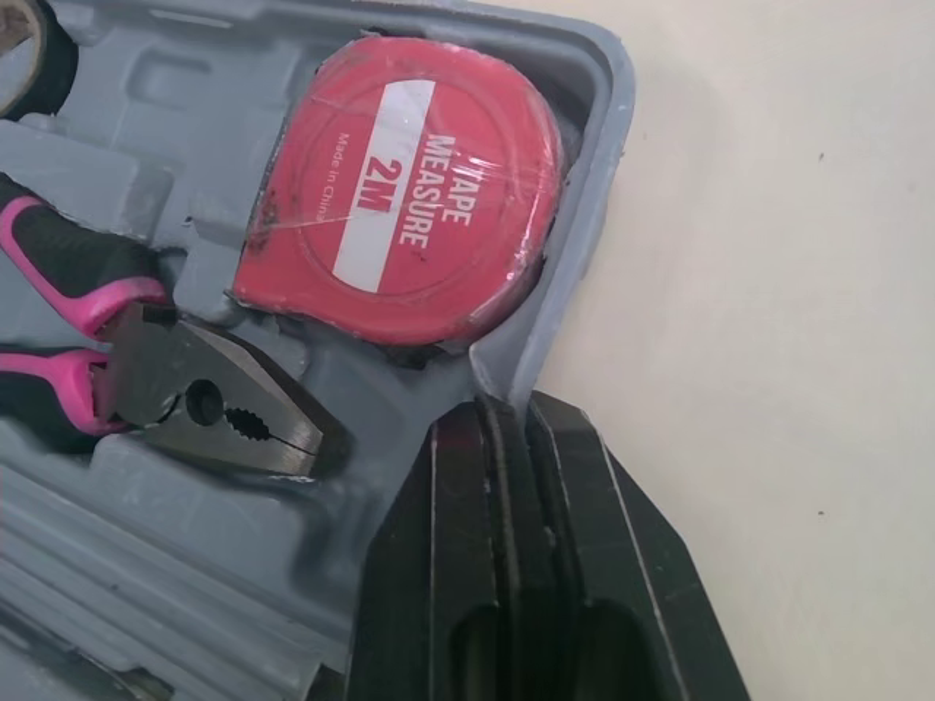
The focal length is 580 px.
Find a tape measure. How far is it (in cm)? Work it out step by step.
Location: (408, 203)
Edges: (367, 339), (453, 45)
Size in pixels = √((453 - 367)² + (339 - 45)²) = 306 px
Physical size ≈ 5.3 cm
Depth = focal length · physical size / size in pixels = 580 · 5.3 / 306 = 10.0 cm
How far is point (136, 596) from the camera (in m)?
0.105
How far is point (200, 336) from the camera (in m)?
0.112
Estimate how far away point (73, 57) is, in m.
0.150
